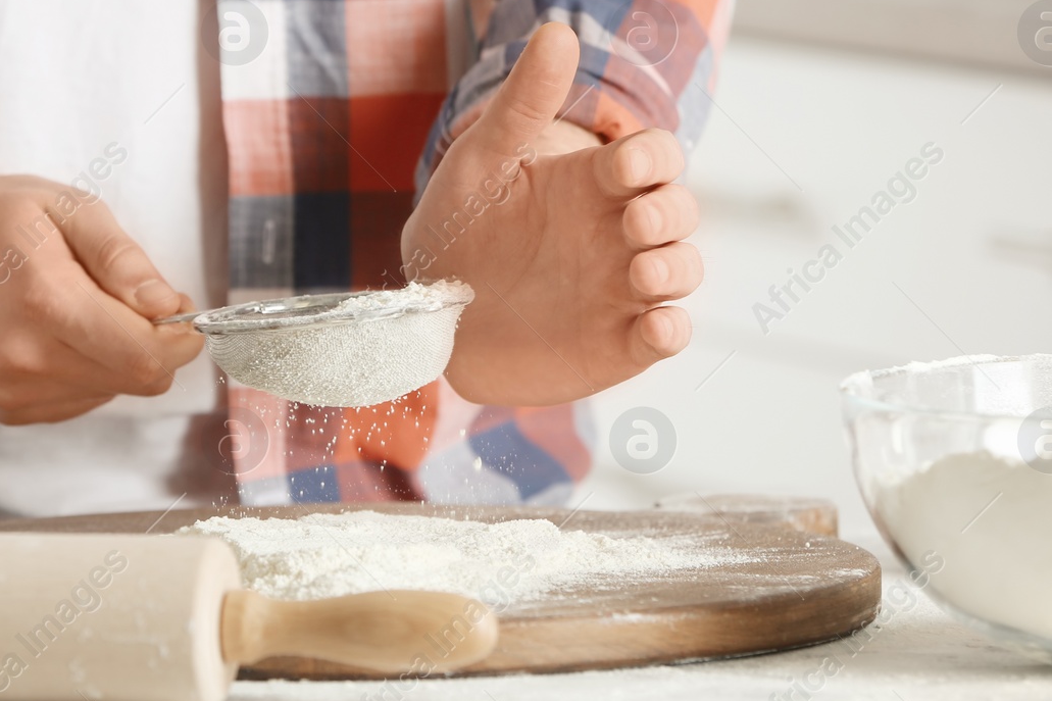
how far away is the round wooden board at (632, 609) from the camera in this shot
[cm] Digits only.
77.0
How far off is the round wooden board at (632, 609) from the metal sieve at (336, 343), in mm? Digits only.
163
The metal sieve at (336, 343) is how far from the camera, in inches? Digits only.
34.0
